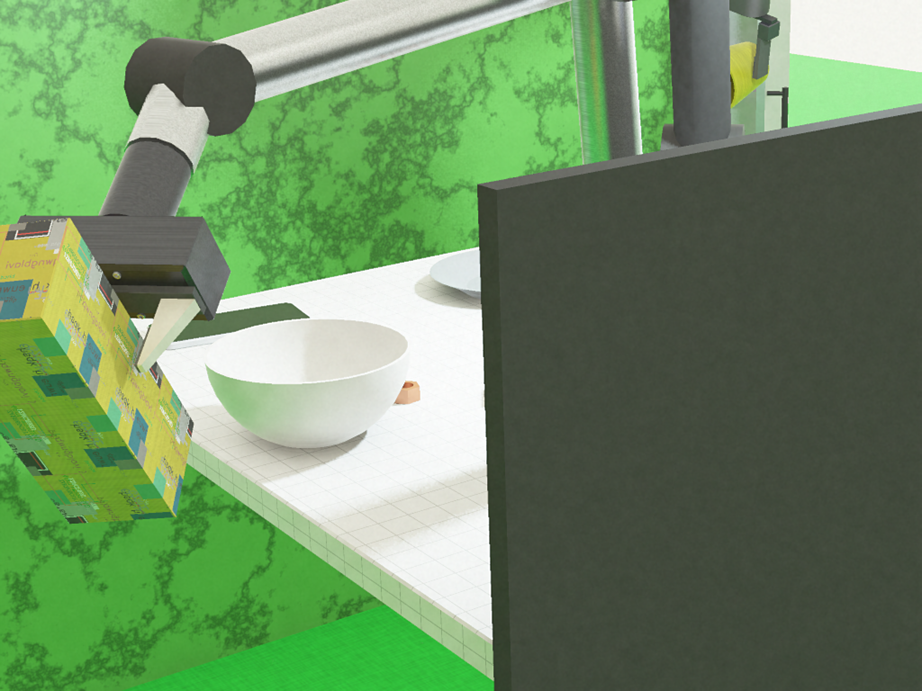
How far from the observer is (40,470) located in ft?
3.31

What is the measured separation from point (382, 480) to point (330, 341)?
0.21 m

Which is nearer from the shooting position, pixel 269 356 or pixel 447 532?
pixel 447 532

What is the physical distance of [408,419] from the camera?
1463mm

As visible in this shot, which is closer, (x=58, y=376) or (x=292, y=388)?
(x=58, y=376)

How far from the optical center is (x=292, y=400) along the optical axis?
4.407 feet

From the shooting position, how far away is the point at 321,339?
1503 millimetres

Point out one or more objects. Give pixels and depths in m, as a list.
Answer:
- box (83,384): 0.933 m
- bowl (308,361): 1.502 m

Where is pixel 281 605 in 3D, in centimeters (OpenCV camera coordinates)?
(-25.4, 36.8, 236.2)

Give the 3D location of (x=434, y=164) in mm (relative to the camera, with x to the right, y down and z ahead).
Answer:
(-37, -252, 2323)

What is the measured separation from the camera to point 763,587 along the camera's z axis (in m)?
1.15

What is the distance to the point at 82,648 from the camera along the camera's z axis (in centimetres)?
220.2

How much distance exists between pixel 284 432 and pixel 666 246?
0.46m

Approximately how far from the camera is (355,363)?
4.902ft

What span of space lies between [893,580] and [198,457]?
58.6 centimetres

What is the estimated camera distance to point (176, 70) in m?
1.10

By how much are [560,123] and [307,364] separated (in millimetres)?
1026
